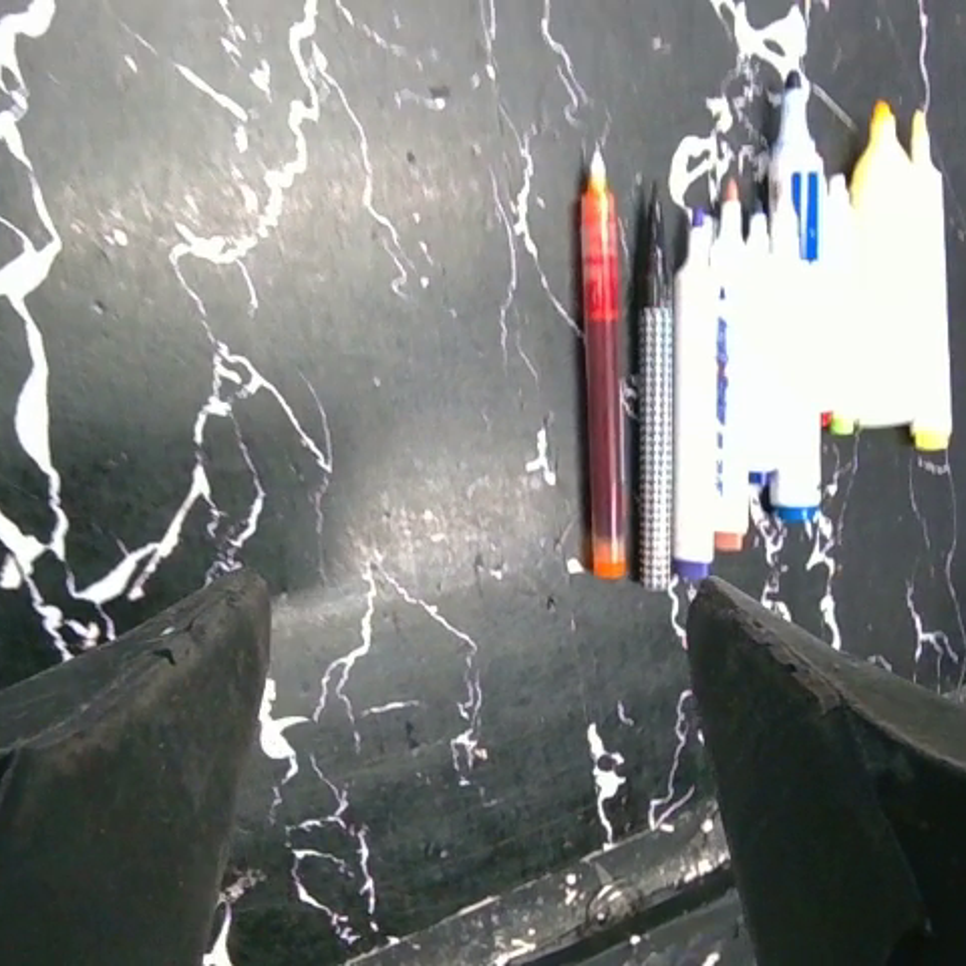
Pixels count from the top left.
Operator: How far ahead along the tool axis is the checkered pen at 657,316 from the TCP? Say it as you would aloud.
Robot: twelve centimetres
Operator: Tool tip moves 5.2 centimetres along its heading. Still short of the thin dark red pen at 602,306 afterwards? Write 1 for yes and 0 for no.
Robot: 1
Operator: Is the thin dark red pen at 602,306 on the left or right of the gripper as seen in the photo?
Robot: right
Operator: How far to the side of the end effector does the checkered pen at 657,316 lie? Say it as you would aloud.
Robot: five centimetres to the right
